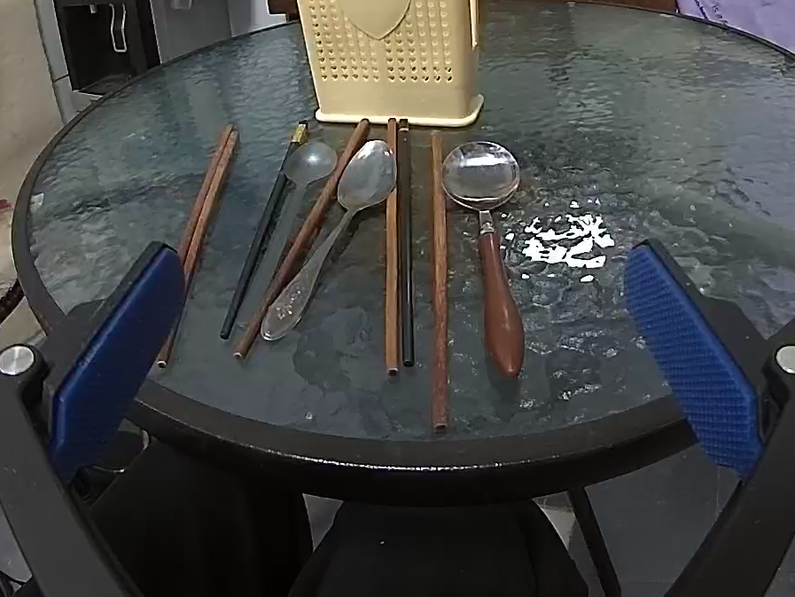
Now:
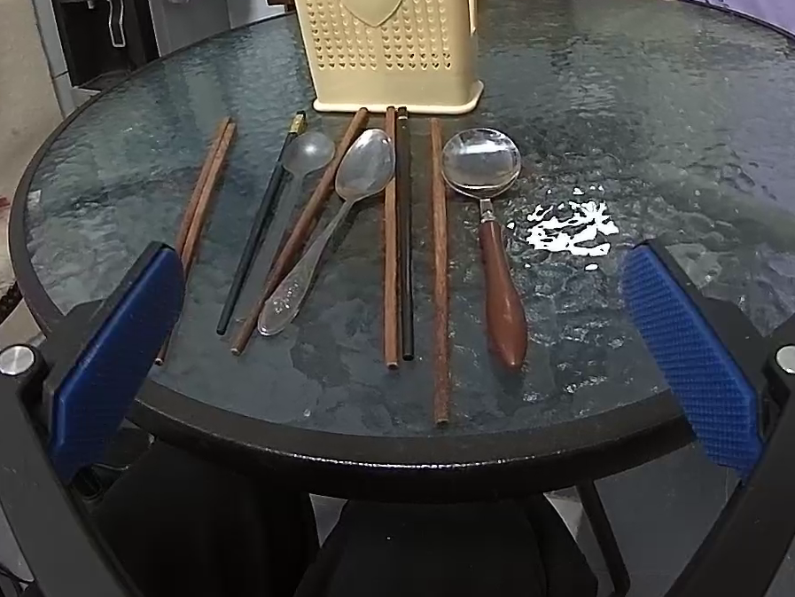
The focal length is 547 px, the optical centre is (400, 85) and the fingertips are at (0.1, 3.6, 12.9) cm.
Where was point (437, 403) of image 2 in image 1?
[435, 408]
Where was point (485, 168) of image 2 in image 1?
[484, 181]
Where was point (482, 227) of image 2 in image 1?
[481, 238]
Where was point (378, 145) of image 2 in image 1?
[380, 157]
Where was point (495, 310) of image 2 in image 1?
[494, 318]
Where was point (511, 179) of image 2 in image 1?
[510, 192]
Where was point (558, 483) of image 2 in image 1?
[550, 487]
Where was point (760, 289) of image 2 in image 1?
[752, 302]
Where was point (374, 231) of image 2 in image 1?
[375, 240]
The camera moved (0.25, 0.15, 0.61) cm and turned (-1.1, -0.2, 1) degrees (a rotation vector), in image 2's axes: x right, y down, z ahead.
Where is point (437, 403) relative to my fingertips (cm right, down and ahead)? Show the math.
Match in image 1: (435, 408)
Lens distortion: too large to triangulate
Depth by eye ~ 17.2 cm
Right of the camera ~ 1.3 cm
Down from the camera ~ 11.4 cm
Offset = (right, down, depth) - fingertips = (1.3, 11.4, 17.2) - (0.1, 3.6, 12.9) = (1.2, 7.8, 4.3) cm
Would the fingertips close on that exact spot? no
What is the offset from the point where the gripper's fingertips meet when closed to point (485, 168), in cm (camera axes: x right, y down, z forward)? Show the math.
Match in image 1: (484, 181)
Lens distortion: small
Without the rotation = (484, 181) rotated by (1.1, 0.2, -1) degrees = (487, 169)
Disparity in x = 487 - 485 = 2 px, too small to triangulate
Depth by eye ~ 30.2 cm
Right of the camera = (x - centre x) * depth / focal length = (485 - 400) * 30.2 / 547 = 4.7 cm
Down from the camera = (y - centre y) * depth / focal length = (168 - 85) * 30.2 / 547 = 4.6 cm
Offset = (right, down, depth) - fingertips = (4.7, 4.6, 30.2) - (0.1, 3.6, 12.9) = (4.6, 1.0, 17.3) cm
Would the fingertips close on that exact spot? no
